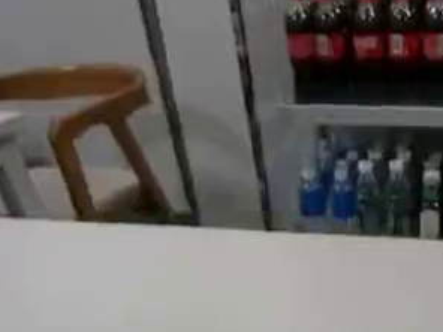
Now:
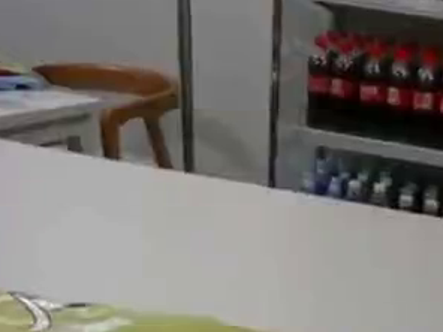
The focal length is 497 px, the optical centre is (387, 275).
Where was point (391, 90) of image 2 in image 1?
[393, 38]
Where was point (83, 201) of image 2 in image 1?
out of view
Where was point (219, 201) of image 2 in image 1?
[112, 276]
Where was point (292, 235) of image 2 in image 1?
out of view
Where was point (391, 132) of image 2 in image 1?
[401, 93]
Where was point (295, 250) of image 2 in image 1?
out of view
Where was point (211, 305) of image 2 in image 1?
out of view
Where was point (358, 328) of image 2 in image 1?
out of view
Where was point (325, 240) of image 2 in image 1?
out of view
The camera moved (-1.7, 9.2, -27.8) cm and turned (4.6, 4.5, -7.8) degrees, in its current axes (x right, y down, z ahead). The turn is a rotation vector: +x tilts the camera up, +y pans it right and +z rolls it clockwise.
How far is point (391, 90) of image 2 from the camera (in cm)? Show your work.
Same point in image 1: (393, 38)
Lens distortion: small
Without the rotation = (393, 38) rotated by (-4.6, -4.5, 7.8) degrees = (383, 86)
Parallax in x = 383 - 391 = -8 px, too small to triangulate
Estimated depth ≈ 130.1 cm
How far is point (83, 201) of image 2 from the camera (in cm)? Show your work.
Same point in image 1: out of view, so can't triangulate
Estimated depth ≈ 57.1 cm
